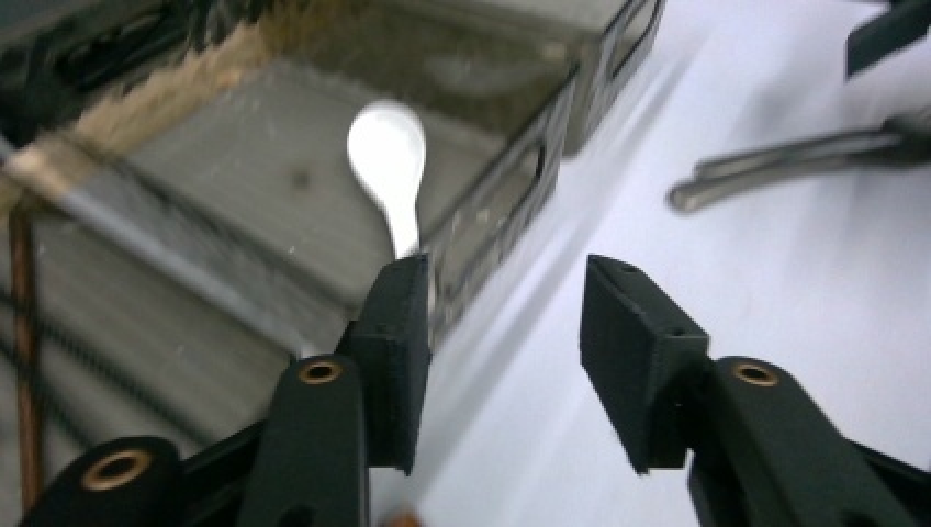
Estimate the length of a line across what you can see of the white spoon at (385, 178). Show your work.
Actual size ~ 3.7 cm
Edges: (356, 178), (420, 178)
Size in pixels = 420 - 356 = 64 px
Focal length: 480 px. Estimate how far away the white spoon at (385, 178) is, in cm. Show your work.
Depth = focal length * actual size / size in pixels = 480 * 3.7 / 64 = 27.8 cm
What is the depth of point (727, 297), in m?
0.23
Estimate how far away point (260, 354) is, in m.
0.21
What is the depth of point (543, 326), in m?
0.22
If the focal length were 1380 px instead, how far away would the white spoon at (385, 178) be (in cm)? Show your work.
Depth = focal length * actual size / size in pixels = 1380 * 3.7 / 64 = 79.8 cm
